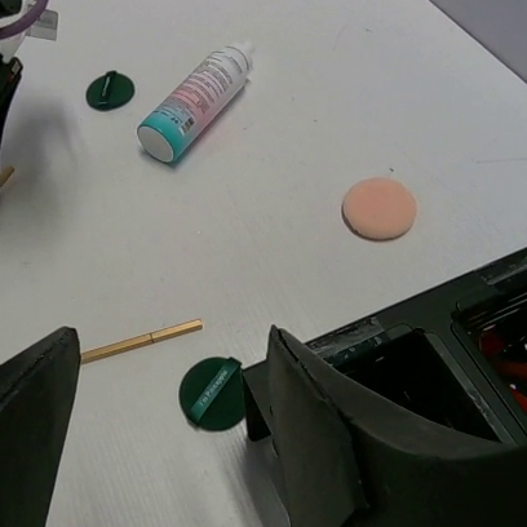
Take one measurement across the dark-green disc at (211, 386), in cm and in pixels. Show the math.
Real span ≈ 5.2 cm
Edges: (211, 358), (211, 430)
Span in the image = 430 − 358 = 72 px
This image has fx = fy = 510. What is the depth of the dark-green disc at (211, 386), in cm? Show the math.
Depth = focal length × real span ÷ span in the image = 510 × 5.2 ÷ 72 = 36.8 cm
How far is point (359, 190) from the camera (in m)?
0.43
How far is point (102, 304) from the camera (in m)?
0.41
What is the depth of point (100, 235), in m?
0.45
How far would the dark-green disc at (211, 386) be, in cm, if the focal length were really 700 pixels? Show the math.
Depth = focal length × real span ÷ span in the image = 700 × 5.2 ÷ 72 = 50.6 cm
